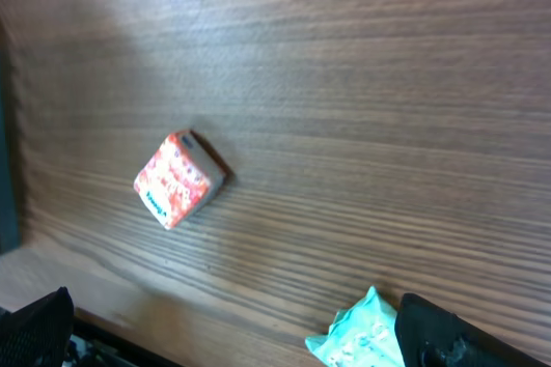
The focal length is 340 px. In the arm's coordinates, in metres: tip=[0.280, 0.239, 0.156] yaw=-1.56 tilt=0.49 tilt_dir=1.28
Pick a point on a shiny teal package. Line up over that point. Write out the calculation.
Shiny teal package: at (358, 347)
Going straight down, the gripper lands at: (343, 175)
Offset right in the picture ≈ 0.027 m
Offset up in the picture ≈ -0.118 m
Picture right, in the arm's axes = (cos(yaw), sin(yaw)) = (cos(-1.56), sin(-1.56)) = (0.011, -1.000)
Picture up, in the arm's axes = (-sin(yaw), cos(yaw)) = (1.000, 0.011)
Move = offset right × picture right + offset up × picture up = 0.027 × (0.011, -1.000) + (-0.118) × (1.000, 0.011) = (-0.118, -0.028) m
Goal = tip + move = (0.280, 0.239) + (-0.118, -0.028) = (0.162, 0.211) m
Length of the move = √((-0.118)² + (-0.028)²) = 0.121 m
Already lined up (within 0.02 m)? 0.121 ≥ 0.02, so no
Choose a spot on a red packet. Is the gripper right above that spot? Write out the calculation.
Red packet: at (178, 180)
Going straight down, the gripper lands at: (343, 175)
Offset right in the picture ≈ -0.126 m
Offset up in the picture ≈ -0.016 m
Picture right, in the arm's axes = (cos(yaw), sin(yaw)) = (cos(-1.56), sin(-1.56)) = (0.011, -1.000)
Picture up, in the arm's axes = (-sin(yaw), cos(yaw)) = (1.000, 0.011)
Move = offset right × picture right + offset up × picture up = -0.126 × (0.011, -1.000) + (-0.016) × (1.000, 0.011) = (-0.017, 0.126) m
Goal = tip + move = (0.280, 0.239) + (-0.017, 0.126) = (0.263, 0.365) m
Length of the move = √((-0.017)² + 0.126²) = 0.127 m
Lined up (within 0.02 m)? 0.127 ≥ 0.02, so no
